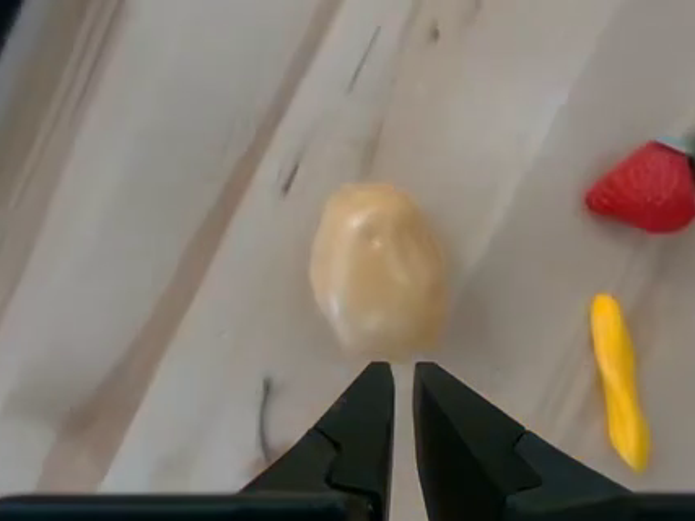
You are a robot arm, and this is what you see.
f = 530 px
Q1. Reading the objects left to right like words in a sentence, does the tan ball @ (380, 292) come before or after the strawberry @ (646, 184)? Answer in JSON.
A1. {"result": "before"}

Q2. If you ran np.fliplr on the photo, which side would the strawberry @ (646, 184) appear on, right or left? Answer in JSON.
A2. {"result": "left"}

